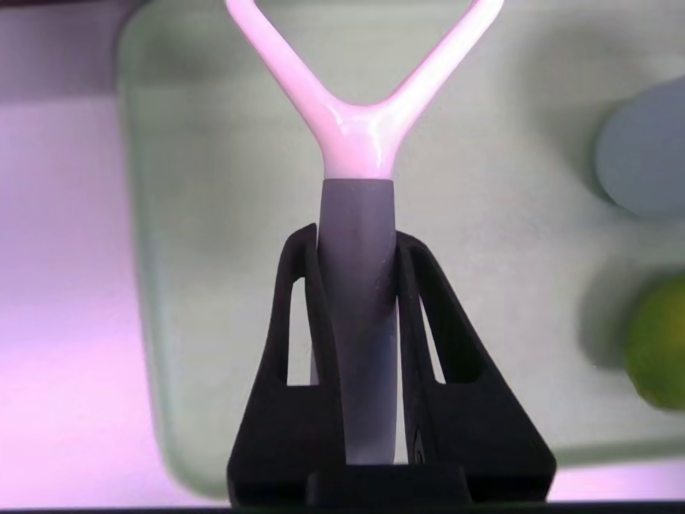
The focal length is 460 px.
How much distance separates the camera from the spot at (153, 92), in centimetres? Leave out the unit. 24.0
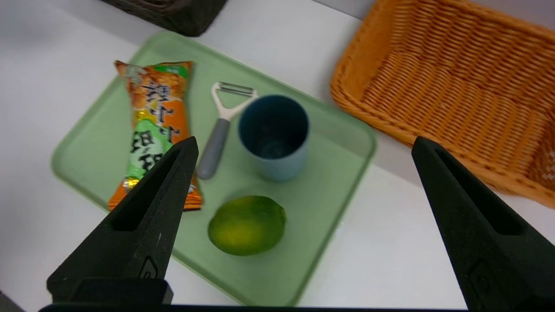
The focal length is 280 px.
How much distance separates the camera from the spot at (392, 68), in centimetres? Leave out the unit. 40.2
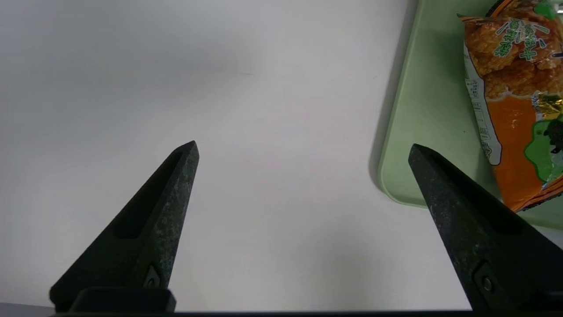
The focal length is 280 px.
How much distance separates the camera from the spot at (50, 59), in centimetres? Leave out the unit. 24.8
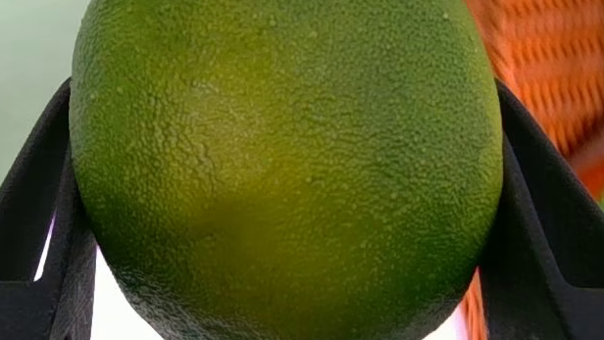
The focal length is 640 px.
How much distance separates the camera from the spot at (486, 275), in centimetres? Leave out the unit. 10.5
